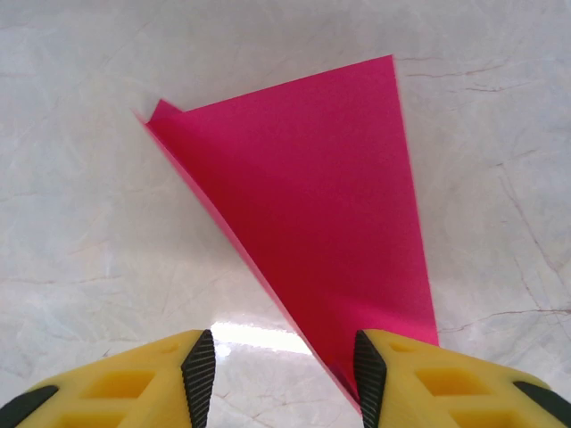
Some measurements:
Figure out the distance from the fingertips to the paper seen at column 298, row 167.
0.057 m.

